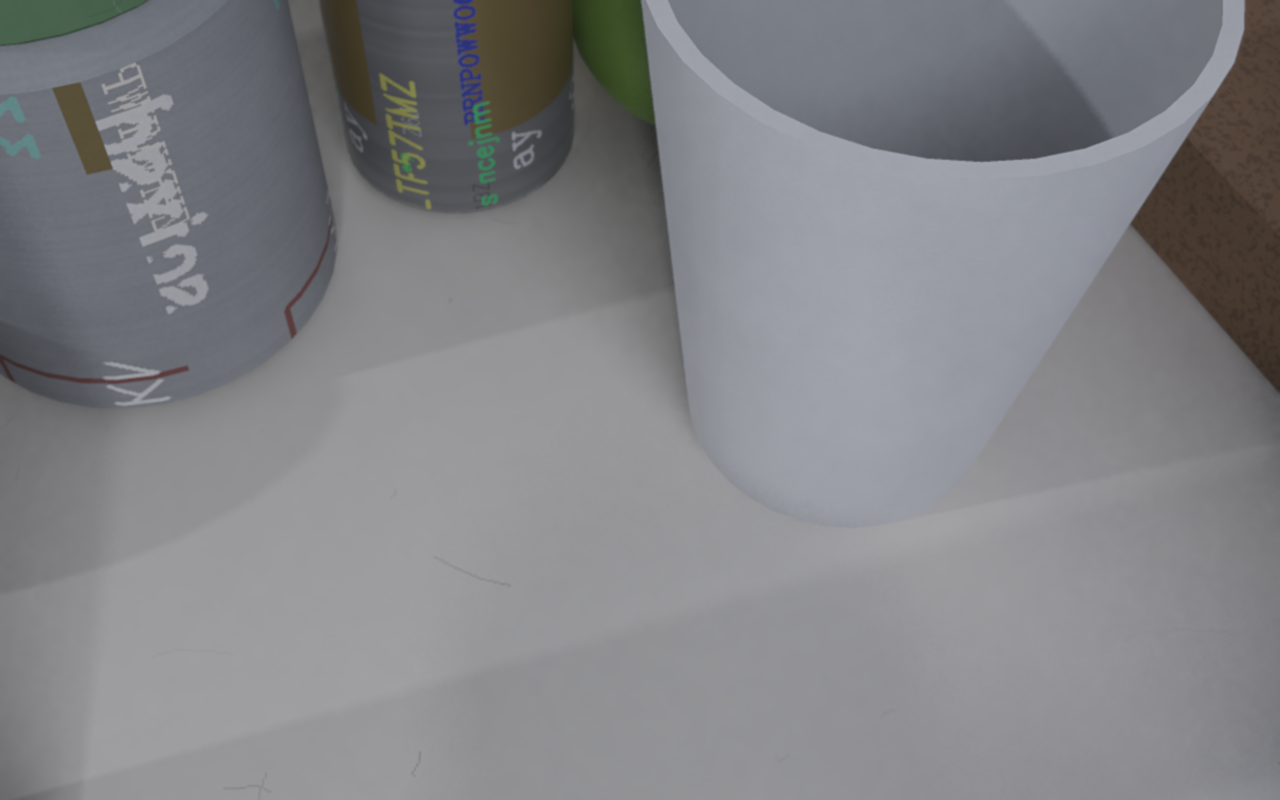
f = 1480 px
the cup at 892,260 depth (from camera) ... 208 mm
the surface at 540,11 camera depth ... 294 mm
depth to the surface at 250,597 ... 277 mm
the surface at 579,49 z distance from camera ... 332 mm
